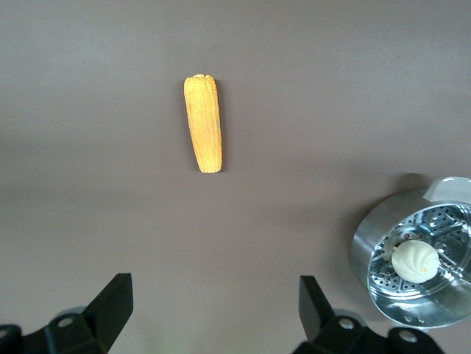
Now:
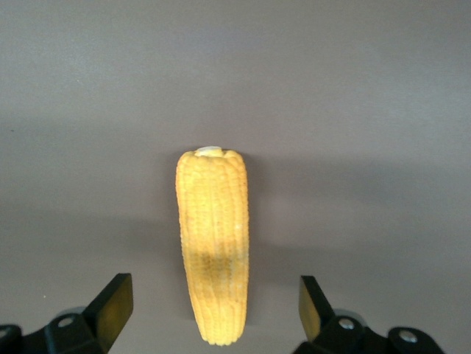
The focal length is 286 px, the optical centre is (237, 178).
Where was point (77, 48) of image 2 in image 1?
[133, 31]
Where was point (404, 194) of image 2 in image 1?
[296, 94]
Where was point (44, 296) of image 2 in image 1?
[120, 161]
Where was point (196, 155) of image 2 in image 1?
[193, 76]
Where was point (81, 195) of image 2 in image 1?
[137, 105]
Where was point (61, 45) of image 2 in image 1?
[125, 30]
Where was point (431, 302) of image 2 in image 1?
[317, 152]
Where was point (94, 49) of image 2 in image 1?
[141, 31]
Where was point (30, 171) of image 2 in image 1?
[112, 94]
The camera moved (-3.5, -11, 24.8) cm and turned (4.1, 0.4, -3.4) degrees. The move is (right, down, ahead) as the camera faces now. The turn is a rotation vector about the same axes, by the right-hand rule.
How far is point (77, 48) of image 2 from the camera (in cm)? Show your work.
In image 1: (133, 31)
Lens distortion: small
Without the rotation = (133, 31) rotated by (-4.1, -0.4, 3.4) degrees = (142, 50)
Parallax in x = 142 - 77 = 65 px
Pixels from centre = 142 - 237 = -95 px
Depth = (focal length · move right - pixels from centre · move ahead) / parallax = (286 · (-3.5) - (-95) · 24.8) / 65 = (-1001 - (-2356)) / 65 = 1355 / 65 = 20.8 cm
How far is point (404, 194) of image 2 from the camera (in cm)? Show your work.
In image 1: (296, 94)
Lens distortion: small
Without the rotation = (296, 94) rotated by (-4.1, -0.4, 3.4) degrees = (297, 119)
Parallax in x = 297 - 404 = -107 px
Pixels from centre = 297 - 237 = 60 px
Depth = (focal length · move right - pixels from centre · move ahead) / parallax = (286 · (-3.5) - 60 · 24.8) / (-107) = (-1001 - 1488) / (-107) = -2489 / (-107) = 23.3 cm
